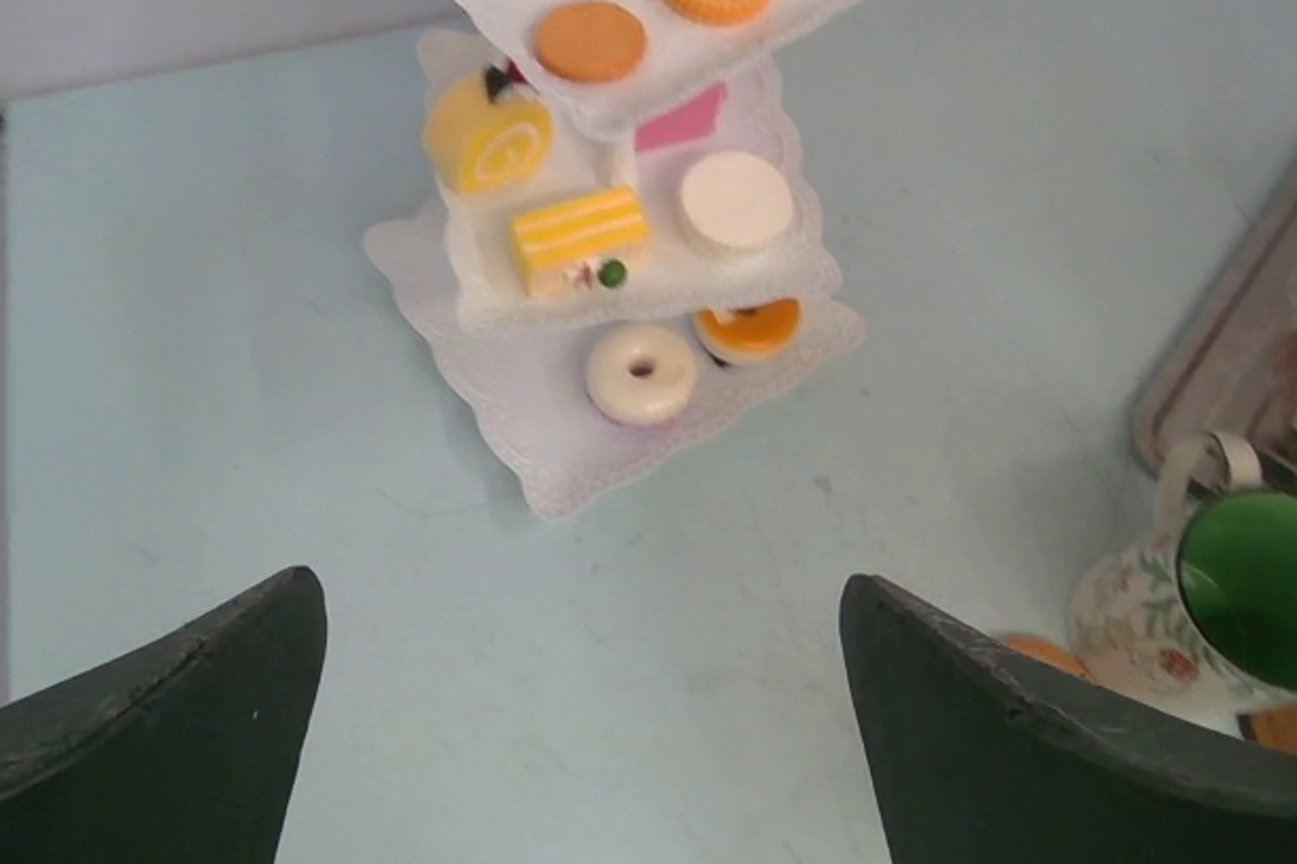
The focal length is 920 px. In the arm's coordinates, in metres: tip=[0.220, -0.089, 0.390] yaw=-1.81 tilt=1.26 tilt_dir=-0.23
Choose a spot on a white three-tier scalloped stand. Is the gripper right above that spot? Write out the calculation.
White three-tier scalloped stand: at (597, 461)
Spot straight below the gripper: (592, 770)
Gap right in the picture: about 0.005 m
Gap up in the picture: about 0.179 m
Picture right, in the arm's axes = (cos(yaw), sin(yaw)) = (cos(-1.81), sin(-1.81)) = (-0.237, -0.972)
Picture up, in the arm's axes = (-sin(yaw), cos(yaw)) = (0.972, -0.237)
Move = gap right * picture right + gap up * picture up = 0.005 * (-0.237, -0.972) + 0.179 * (0.972, -0.237) = (0.173, -0.047) m
New position = tip + move = (0.220, -0.089) + (0.173, -0.047) = (0.393, -0.136) m
Distance to move = sqrt(0.173^2 + (-0.047)^2) = 0.179 m
Lined up (within 0.02 m)? 0.179 >= 0.02, so no
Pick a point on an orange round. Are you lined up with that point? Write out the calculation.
Orange round: at (591, 35)
Spot straight below the gripper: (592, 770)
Gap right in the picture: about 0.002 m
Gap up in the picture: about 0.256 m
Picture right, in the arm's axes = (cos(yaw), sin(yaw)) = (cos(-1.81), sin(-1.81)) = (-0.237, -0.972)
Picture up, in the arm's axes = (-sin(yaw), cos(yaw)) = (0.972, -0.237)
Move = gap right * picture right + gap up * picture up = 0.002 * (-0.237, -0.972) + 0.256 * (0.972, -0.237) = (0.248, -0.063) m
New position = tip + move = (0.220, -0.089) + (0.248, -0.063) = (0.468, -0.152) m
Distance to move = sqrt(0.248^2 + (-0.063)^2) = 0.256 m
Lined up (within 0.02 m)? 0.256 >= 0.02, so no
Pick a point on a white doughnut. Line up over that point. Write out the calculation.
White doughnut: at (640, 359)
Spot straight below the gripper: (592, 770)
Gap right in the picture: about 0.031 m
Gap up in the picture: about 0.239 m
Picture right, in the arm's axes = (cos(yaw), sin(yaw)) = (cos(-1.81), sin(-1.81)) = (-0.237, -0.972)
Picture up, in the arm's axes = (-sin(yaw), cos(yaw)) = (0.972, -0.237)
Move = gap right * picture right + gap up * picture up = 0.031 * (-0.237, -0.972) + 0.239 * (0.972, -0.237) = (0.225, -0.087) m
New position = tip + move = (0.220, -0.089) + (0.225, -0.087) = (0.445, -0.176) m
Distance to move = sqrt(0.225^2 + (-0.087)^2) = 0.241 m
Already lined up (within 0.02 m)? 0.241 >= 0.02, so no
